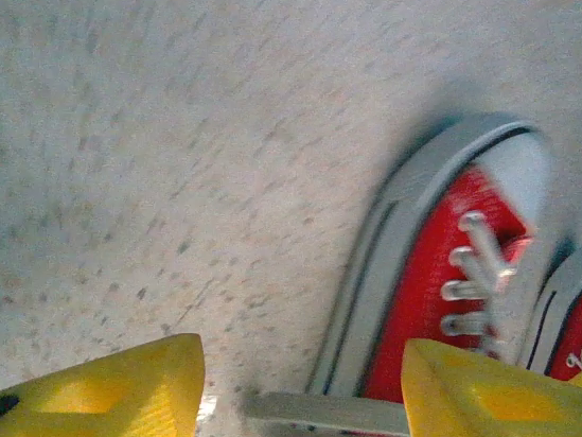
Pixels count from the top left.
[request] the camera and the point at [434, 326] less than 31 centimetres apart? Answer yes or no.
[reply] Yes.
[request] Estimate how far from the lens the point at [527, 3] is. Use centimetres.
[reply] 26.7 centimetres from the camera.
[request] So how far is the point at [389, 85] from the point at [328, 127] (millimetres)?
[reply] Approximately 44 millimetres.
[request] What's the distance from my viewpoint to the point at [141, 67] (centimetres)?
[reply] Around 11.6 centimetres.
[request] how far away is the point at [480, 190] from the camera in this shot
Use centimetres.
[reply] It's about 18.2 centimetres away.
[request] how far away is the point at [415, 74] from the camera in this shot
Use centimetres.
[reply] The point at [415, 74] sits about 19.9 centimetres away.
